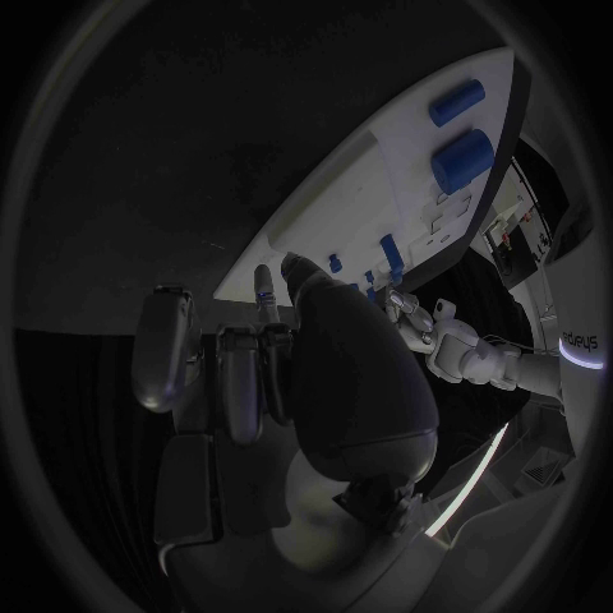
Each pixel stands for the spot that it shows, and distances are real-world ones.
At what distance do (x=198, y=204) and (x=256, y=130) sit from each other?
6.2cm

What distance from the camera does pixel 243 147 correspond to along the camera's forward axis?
87 mm

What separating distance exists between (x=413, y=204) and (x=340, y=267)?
0.115 metres

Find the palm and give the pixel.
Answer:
(308, 522)

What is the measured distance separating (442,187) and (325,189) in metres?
0.126

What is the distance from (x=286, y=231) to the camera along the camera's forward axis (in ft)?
0.436

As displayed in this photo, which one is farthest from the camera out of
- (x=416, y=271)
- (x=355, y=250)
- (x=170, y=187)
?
(x=416, y=271)

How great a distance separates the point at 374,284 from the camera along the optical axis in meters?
0.377

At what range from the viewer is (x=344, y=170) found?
10.1 centimetres

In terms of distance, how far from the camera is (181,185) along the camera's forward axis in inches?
3.52

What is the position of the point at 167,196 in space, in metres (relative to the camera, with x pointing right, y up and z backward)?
(-0.096, 0.064, -0.090)

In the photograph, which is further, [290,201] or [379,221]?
[379,221]

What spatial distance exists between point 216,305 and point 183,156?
18.6cm

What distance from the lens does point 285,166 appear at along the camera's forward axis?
10.8cm

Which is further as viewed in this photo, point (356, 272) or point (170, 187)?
point (356, 272)

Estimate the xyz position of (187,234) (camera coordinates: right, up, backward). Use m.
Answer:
(-0.100, 0.050, -0.123)

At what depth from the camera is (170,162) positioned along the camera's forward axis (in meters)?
0.074

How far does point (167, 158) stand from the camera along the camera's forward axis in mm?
71
